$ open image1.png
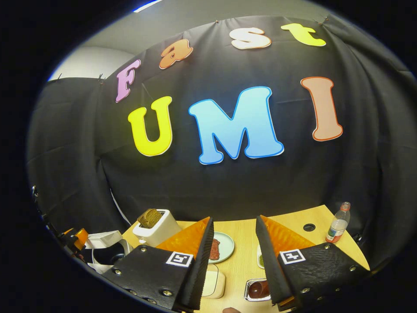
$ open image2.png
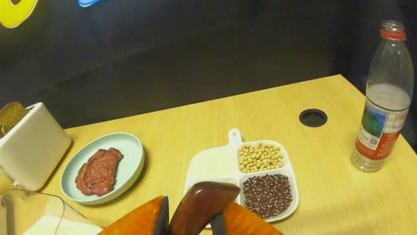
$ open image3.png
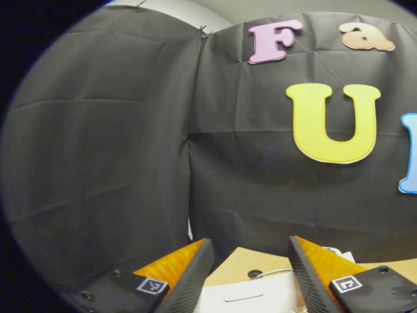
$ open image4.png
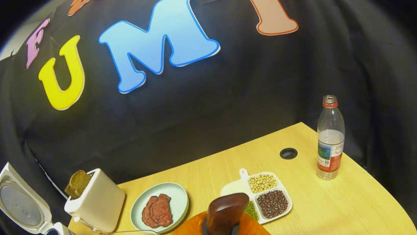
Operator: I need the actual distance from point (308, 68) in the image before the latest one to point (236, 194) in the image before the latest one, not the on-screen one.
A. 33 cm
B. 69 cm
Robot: B.
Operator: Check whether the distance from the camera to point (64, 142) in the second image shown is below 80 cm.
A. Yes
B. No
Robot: A.
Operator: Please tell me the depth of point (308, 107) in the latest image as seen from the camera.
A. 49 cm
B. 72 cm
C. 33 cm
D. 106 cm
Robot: A.
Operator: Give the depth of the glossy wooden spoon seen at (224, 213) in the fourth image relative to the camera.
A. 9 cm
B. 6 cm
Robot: A.
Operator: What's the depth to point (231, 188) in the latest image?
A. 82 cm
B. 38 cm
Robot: B.
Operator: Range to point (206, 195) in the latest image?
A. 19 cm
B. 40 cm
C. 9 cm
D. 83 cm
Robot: B.
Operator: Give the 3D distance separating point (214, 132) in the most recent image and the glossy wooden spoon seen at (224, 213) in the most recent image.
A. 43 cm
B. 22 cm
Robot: A.
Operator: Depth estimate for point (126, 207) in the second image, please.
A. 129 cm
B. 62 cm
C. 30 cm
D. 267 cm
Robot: C.
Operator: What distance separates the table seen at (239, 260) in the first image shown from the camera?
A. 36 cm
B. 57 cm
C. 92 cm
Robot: A.
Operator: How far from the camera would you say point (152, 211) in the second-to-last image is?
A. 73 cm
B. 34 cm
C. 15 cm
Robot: A.
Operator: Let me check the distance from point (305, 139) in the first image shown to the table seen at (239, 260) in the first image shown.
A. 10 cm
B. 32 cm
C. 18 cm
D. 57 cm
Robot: D.
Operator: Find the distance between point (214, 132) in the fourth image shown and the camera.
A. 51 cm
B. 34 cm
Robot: A.
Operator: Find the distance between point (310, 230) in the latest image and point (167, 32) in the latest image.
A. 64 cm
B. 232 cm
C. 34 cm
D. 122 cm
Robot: A.
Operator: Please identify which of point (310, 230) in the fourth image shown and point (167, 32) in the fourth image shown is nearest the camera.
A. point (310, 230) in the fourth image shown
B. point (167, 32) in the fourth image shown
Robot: A.
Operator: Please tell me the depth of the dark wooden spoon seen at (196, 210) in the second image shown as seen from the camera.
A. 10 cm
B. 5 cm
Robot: A.
